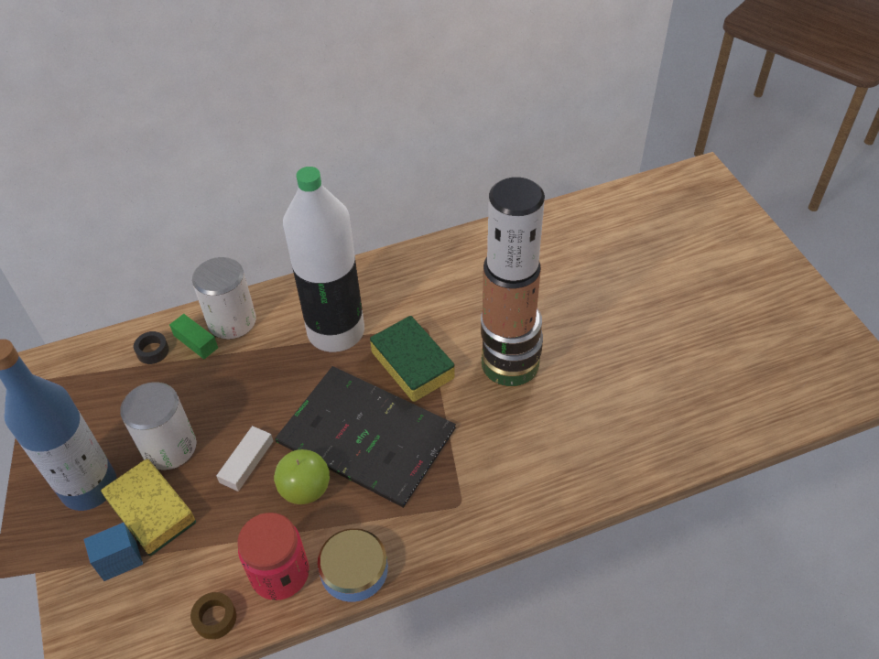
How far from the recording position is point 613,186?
1568 millimetres

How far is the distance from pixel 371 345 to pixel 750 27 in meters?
1.666

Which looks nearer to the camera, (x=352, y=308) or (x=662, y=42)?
(x=352, y=308)

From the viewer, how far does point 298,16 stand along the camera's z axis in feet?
4.503

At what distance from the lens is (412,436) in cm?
125.1

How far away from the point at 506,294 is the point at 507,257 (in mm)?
62

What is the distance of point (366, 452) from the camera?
1.236 m

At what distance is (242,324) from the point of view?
1.358 m

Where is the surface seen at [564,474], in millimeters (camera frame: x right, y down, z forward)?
(168, 195, 1219)

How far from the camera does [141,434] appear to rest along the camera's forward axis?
45.73 inches

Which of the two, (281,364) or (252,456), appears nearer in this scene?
(252,456)

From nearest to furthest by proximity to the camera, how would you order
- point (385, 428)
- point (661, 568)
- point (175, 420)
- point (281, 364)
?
point (175, 420) < point (385, 428) < point (281, 364) < point (661, 568)

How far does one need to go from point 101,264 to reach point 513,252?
0.835 metres

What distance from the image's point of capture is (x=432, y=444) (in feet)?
4.074

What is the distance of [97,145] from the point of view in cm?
141.2

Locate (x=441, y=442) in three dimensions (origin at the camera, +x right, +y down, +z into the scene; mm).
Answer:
(3, 155, 1243)

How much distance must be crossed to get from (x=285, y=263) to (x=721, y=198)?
807 mm
